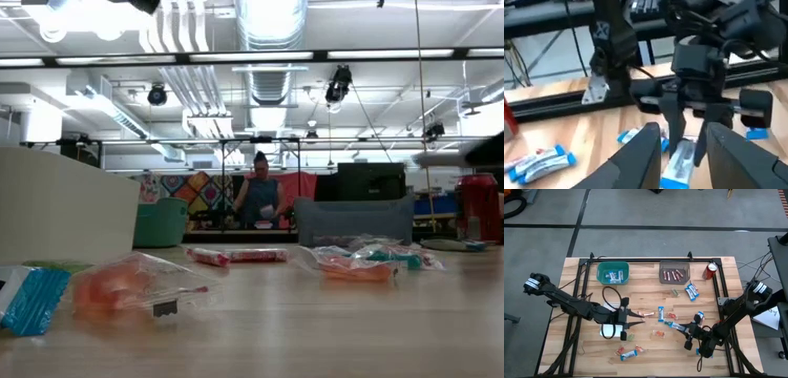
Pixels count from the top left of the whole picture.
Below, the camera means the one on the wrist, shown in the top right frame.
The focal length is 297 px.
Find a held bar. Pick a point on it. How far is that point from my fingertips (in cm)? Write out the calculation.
Where the fingertips would meet: at (684, 134), depth ≈ 11.0 cm
Held bar: at (680, 164), depth ≈ 34.3 cm
Ahead = object depth - fingertip depth = 34.3 - 11.0 = 23.3 cm
Right of the fingertips ≈ 1.7 cm
Down from the fingertips ≈ 7.6 cm
Straight-line distance = √(ahead² + right² + down²) = √(23.3² + 1.7² + 7.6²) = 24.6 cm
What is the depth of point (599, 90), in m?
0.66
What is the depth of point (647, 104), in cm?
43.7
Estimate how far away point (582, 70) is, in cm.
296.8
